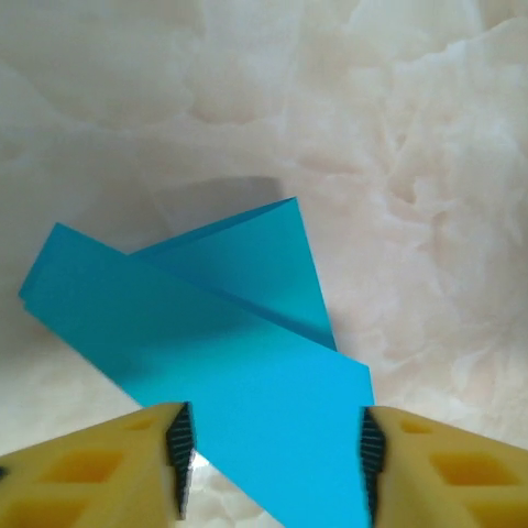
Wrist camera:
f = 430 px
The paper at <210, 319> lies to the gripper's left.
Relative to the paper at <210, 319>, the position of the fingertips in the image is lower.
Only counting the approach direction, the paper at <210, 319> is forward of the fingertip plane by 2.1 cm.
